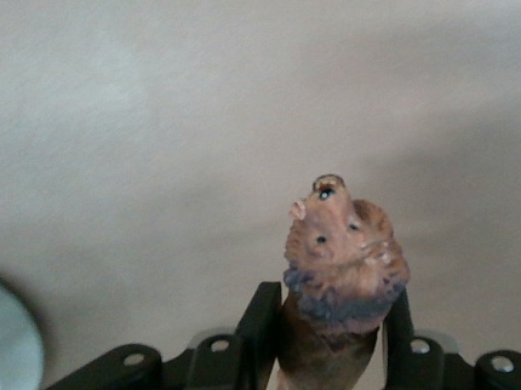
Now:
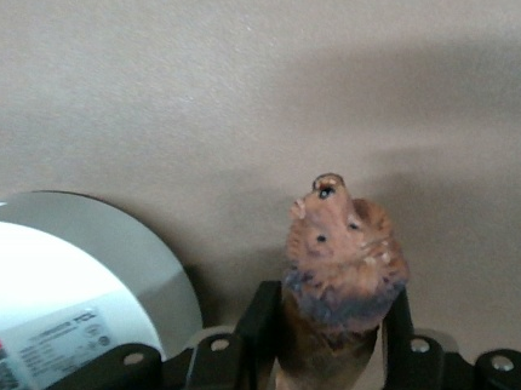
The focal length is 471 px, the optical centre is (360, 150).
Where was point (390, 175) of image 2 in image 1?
[149, 233]
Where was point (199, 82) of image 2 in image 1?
[5, 182]
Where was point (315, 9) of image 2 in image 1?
[80, 127]
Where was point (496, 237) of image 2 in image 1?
[230, 269]
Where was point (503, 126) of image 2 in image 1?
[223, 195]
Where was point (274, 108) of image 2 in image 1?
[61, 195]
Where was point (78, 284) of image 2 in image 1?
out of view
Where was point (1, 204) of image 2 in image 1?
out of view
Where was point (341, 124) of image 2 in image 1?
[109, 202]
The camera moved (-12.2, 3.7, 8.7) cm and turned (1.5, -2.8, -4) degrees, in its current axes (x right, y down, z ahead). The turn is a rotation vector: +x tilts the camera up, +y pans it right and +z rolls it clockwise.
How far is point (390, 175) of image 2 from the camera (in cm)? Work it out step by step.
Same point in image 1: (149, 233)
Lens distortion: small
Corrected for the turn = (149, 233) rotated by (-1.5, 2.8, 4) degrees = (170, 230)
Disparity in x = 170 - 390 = -220 px
Pixels from centre = 170 - 360 = -190 px
Depth = (focal length × move right - pixels from centre × move ahead) / disparity = (471 × (-12.2) - (-190) × 8.7) / (-220) = (-5746.2 - (-1653)) / (-220) = -4093.2 / (-220) = 18.6 cm
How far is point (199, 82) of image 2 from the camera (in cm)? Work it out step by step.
Same point in image 1: (5, 182)
Lens distortion: small
Corrected for the turn = (5, 182) rotated by (-1.5, 2.8, 4) degrees = (38, 170)
Disparity in x = 38 - 199 = -161 px
Pixels from centre = 38 - 360 = -322 px
Depth = (focal length × move right - pixels from centre × move ahead) / disparity = (471 × (-12.2) - (-322) × 8.7) / (-161) = (-5746.2 - (-2801.4)) / (-161) = -2944.8 / (-161) = 18.3 cm
